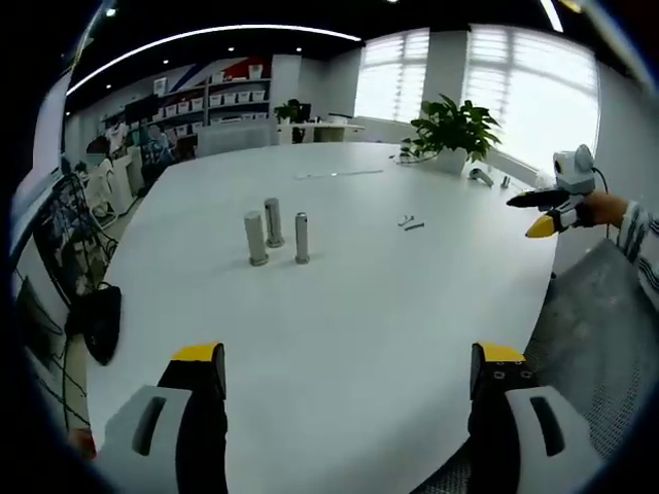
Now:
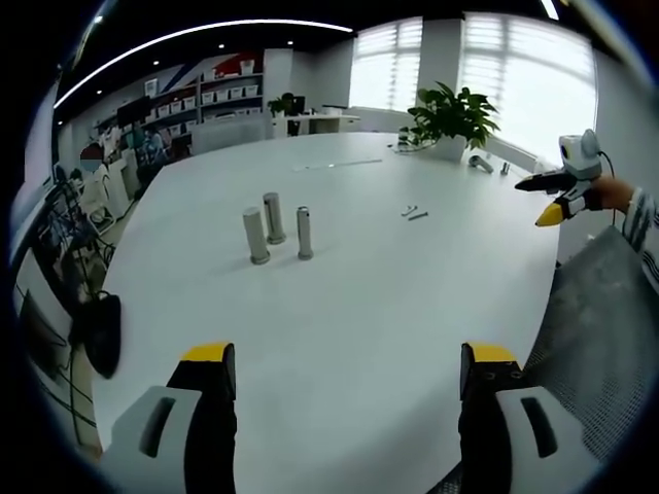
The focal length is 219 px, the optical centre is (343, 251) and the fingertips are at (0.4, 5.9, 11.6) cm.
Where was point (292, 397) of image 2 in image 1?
[284, 397]
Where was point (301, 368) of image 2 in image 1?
[293, 369]
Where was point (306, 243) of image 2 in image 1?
[303, 248]
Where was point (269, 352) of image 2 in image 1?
[262, 352]
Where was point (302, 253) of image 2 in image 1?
[299, 257]
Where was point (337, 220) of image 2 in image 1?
[335, 227]
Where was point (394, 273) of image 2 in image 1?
[390, 280]
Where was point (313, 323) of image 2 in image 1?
[307, 325]
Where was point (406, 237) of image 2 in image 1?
[404, 246]
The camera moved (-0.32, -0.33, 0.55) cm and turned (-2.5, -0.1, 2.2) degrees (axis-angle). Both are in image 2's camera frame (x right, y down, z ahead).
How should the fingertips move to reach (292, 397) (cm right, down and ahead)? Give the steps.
In image 1: (284, 397)
Lens distortion: significant, but it mostly cancels in the depth
With the camera's turn undone = (284, 397) rotated by (2.5, 0.1, -2.2) degrees = (291, 386)
Disparity in y = 386 - 397 = -11 px
Pixels from centre = 386 - 251 = 135 px
Depth = (focal length × move down - pixels from centre × move ahead) / disparity = (219 × (-0.33) - 135 × 0.55) / (-11) = (-72.27 - 74.25) / (-11) = -146.52 / (-11) = 13.3 cm
Right of the camera ≈ -3.8 cm
Down from the camera ≈ 10.9 cm
Offset = (right, down, depth) - fingertips = (-3.8, 10.9, 13.3) - (0.4, 5.9, 11.6) = (-4.2, 5.0, 1.7) cm
Is that point where the fingertips would close? no
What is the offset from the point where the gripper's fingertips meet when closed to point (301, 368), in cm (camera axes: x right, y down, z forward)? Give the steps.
In image 1: (293, 369)
Lens distortion: too large to triangulate
Depth by eye ≈ 15.3 cm
Right of the camera ≈ -3.4 cm
Down from the camera ≈ 9.3 cm
Offset = (right, down, depth) - fingertips = (-3.4, 9.3, 15.3) - (0.4, 5.9, 11.6) = (-3.8, 3.4, 3.7) cm
Is that point where the fingertips would close? no
